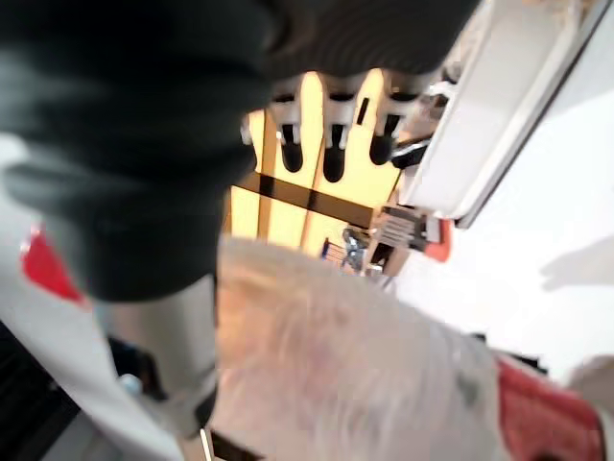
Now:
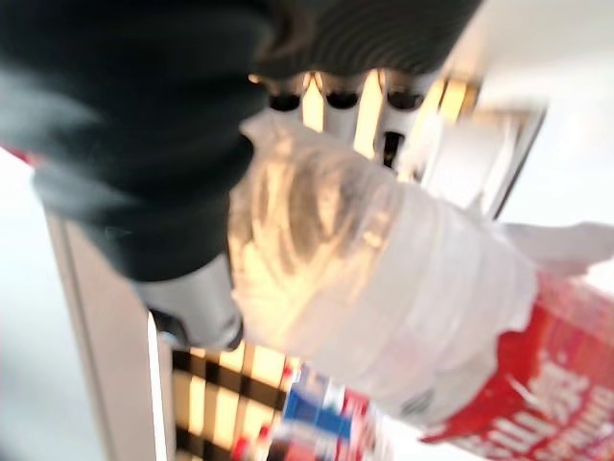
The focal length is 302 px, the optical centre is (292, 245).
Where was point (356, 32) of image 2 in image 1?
on the gripper
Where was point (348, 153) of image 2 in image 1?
moved
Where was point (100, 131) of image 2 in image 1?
on the gripper
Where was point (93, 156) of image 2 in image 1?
on the gripper
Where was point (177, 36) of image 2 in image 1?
on the gripper
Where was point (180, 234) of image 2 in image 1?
on the gripper
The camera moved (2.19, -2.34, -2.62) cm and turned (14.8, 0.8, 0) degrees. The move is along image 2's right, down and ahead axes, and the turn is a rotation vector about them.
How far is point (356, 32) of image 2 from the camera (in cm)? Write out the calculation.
Same point in image 1: it moves with the camera, so can't triangulate
Depth ≈ 6.8 cm
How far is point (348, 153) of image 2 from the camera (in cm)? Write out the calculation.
Same point in image 1: it moved, so can't triangulate
Depth ≈ 10.5 cm
